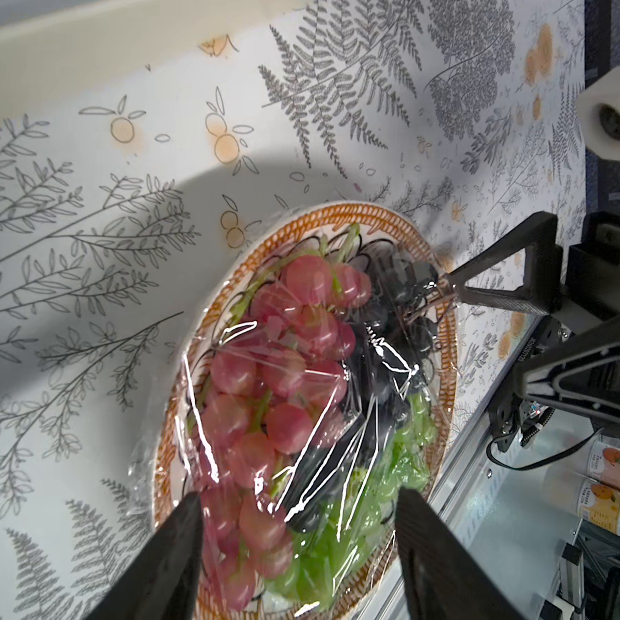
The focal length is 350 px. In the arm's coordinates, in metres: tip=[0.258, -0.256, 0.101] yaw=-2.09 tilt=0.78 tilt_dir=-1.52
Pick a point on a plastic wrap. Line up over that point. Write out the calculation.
Plastic wrap: at (307, 414)
Spot straight below the gripper: (214, 440)
Gap right in the image ≈ 0.033 m
Gap up in the image ≈ 0.006 m
Image right, in the arm's axes = (cos(yaw), sin(yaw)) = (cos(-2.09), sin(-2.09)) = (-0.496, -0.868)
Image up, in the arm's axes = (-sin(yaw), cos(yaw)) = (0.868, -0.496)
Move = gap right × image right + gap up × image up = 0.033 × (-0.496, -0.868) + 0.006 × (0.868, -0.496) = (-0.011, -0.032) m
Target = tip + move = (0.258, -0.256) + (-0.011, -0.032) = (0.247, -0.288) m
Length of the move = √((-0.011)² + (-0.032)²) = 0.034 m
Lined up to begin with (within 0.02 m)? 0.034 ≥ 0.02, so no
